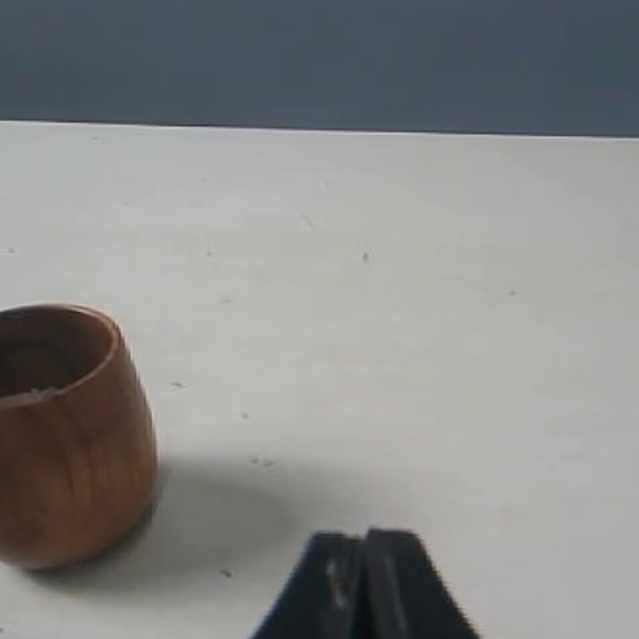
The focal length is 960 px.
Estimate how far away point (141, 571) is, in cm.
35.0
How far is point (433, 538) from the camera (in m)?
0.361
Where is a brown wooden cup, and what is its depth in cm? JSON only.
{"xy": [37, 423], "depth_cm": 30.5}
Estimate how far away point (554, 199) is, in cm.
58.9
